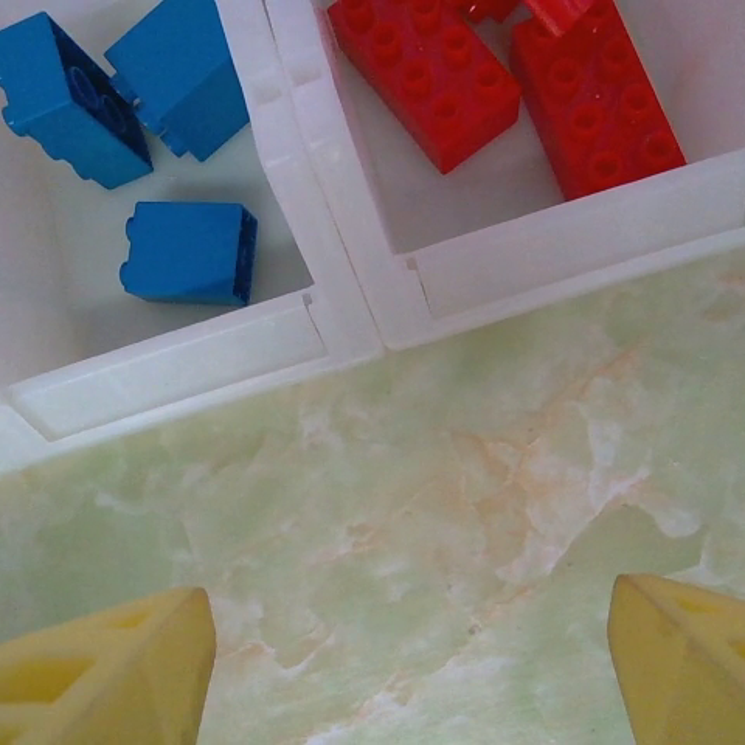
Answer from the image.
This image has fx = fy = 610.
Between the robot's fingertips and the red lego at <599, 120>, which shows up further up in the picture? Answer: The red lego at <599, 120> is further up in the picture.
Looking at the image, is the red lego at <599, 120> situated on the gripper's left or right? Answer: Easy: right.
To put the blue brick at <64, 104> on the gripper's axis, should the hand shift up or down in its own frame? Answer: The gripper should go up.
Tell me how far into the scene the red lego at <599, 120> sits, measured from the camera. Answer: The depth is 178 mm.
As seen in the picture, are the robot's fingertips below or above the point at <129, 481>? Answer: The robot's fingertips appear below the point at <129, 481> in the picture.
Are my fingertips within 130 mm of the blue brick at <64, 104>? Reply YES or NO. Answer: NO
